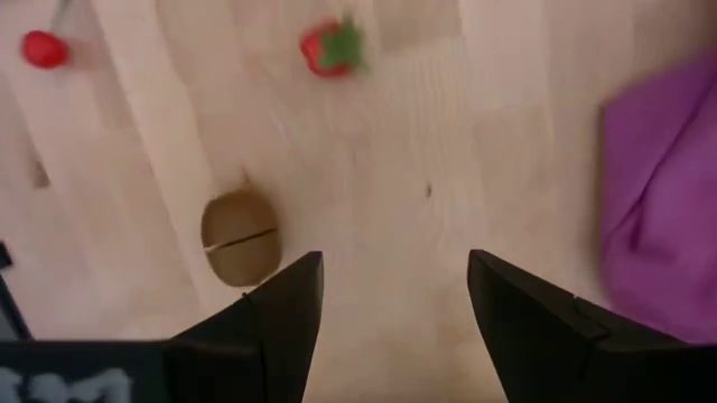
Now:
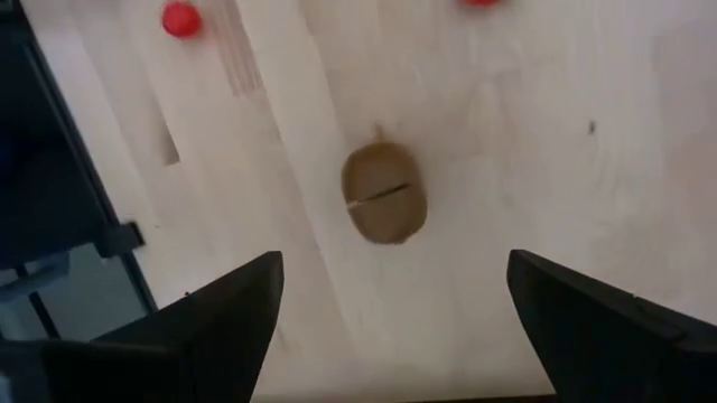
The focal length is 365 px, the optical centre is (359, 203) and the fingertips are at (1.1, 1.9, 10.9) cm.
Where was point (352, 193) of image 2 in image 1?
[209, 238]
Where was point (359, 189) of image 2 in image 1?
[215, 235]
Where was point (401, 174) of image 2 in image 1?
[256, 222]
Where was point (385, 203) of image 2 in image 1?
[240, 249]
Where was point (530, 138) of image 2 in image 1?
[378, 194]
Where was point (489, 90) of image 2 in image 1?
[342, 149]
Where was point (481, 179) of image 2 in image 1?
[337, 226]
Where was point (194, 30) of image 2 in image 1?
[60, 61]
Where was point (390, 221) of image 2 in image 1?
[243, 266]
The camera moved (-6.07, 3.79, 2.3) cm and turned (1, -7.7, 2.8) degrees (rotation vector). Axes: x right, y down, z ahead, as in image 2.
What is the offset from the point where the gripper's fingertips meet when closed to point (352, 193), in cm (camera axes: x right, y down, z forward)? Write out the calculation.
Match in image 1: (209, 238)
Lens distortion: small
Without the rotation = (209, 238) rotated by (-1, 7.7, -2.8) degrees = (265, 249)
Parallax in x = 265 - 352 = -87 px
Pixels from centre = 265 - 359 = -94 px
Depth = (focal length * move right - pixels from centre * move ahead) / parallax = (365 * (-6.07) - (-94) * 2.3) / (-87) = (-2215.55 - (-216.2)) / (-87) = -1999.35 / (-87) = 23.0 cm
Right of the camera = (x - centre x) * depth / focal length = (352 - 359) * 23.0 / 365 = -0.4 cm
Down from the camera = (y - centre y) * depth / focal length = (193 - 203) * 23.0 / 365 = -0.6 cm
From the fingertips = (right, down, depth) - fingertips = (-0.4, -0.6, 23.0) - (1.1, 1.9, 10.9) = (-1.5, -2.5, 12.1) cm
Is that point where the fingertips would close? no
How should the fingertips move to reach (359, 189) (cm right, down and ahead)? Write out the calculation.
Match in image 1: (215, 235)
Lens distortion: small
Without the rotation = (215, 235) rotated by (-1, 7.7, -2.8) degrees = (271, 246)
Parallax in x = 271 - 359 = -88 px
Pixels from centre = 271 - 359 = -88 px
Depth = (focal length * move right - pixels from centre * move ahead) / parallax = (365 * (-6.07) - (-88) * 2.3) / (-88) = (-2215.55 - (-202.4)) / (-88) = -2013.15 / (-88) = 22.9 cm
Right of the camera = (x - centre x) * depth / focal length = (359 - 359) * 22.9 / 365 = 0.0 cm
Down from the camera = (y - centre y) * depth / focal length = (189 - 203) * 22.9 / 365 = -0.9 cm
From the fingertips = (right, down, depth) - fingertips = (0.0, -0.9, 22.9) - (1.1, 1.9, 10.9) = (-1.1, -2.8, 12.0) cm
Is that point where the fingertips would close? no
